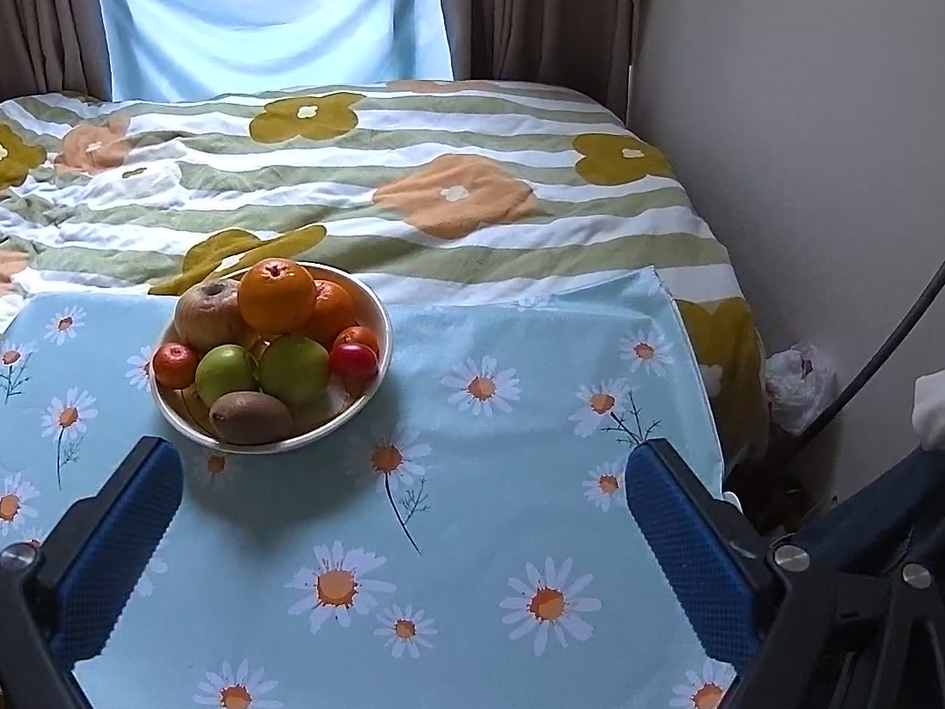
The estimated width of the large orange located at x=277, y=295 is 6 cm.
The segment joining the large orange located at x=277, y=295 and the red tomato located at x=176, y=361 has a length of 10 cm.
From where the picture was taken, the large orange located at x=277, y=295 is about 37 cm away.
